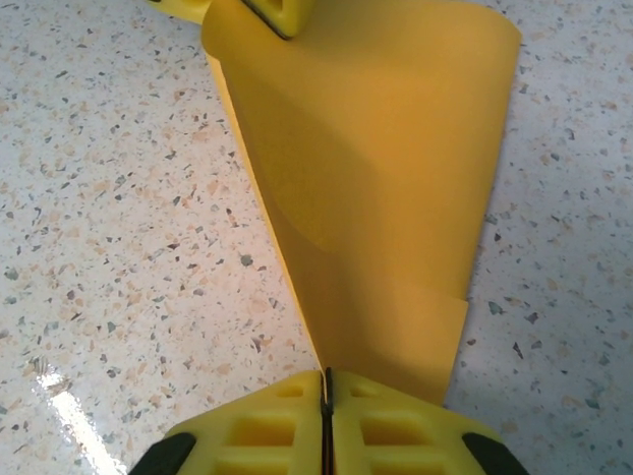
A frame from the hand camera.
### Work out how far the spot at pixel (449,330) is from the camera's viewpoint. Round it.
4in

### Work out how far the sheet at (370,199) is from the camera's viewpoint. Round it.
5in

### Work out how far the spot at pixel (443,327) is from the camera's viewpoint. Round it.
4in

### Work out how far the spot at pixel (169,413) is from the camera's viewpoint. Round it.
4in

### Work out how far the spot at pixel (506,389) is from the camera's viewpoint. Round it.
4in

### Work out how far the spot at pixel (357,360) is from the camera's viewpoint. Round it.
4in

